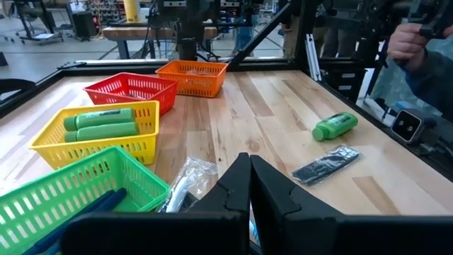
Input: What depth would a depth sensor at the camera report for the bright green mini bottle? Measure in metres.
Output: Its depth is about 0.449 m.
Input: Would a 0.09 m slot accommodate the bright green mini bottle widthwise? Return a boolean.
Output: True
